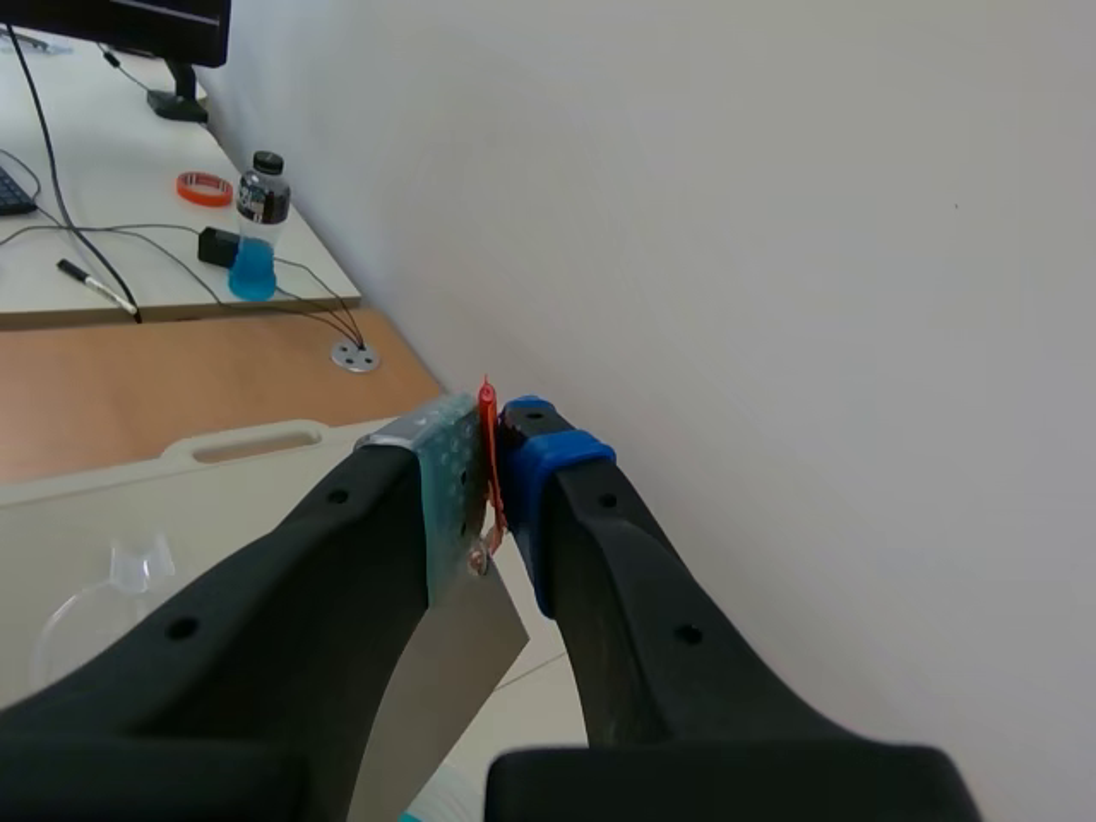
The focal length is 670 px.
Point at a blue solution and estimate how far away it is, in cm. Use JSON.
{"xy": [252, 281], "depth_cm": 101.6}
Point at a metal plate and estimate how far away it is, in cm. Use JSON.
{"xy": [351, 358], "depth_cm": 101.6}
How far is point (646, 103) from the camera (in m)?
0.688
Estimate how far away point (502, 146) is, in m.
0.852
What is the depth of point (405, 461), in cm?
9.9
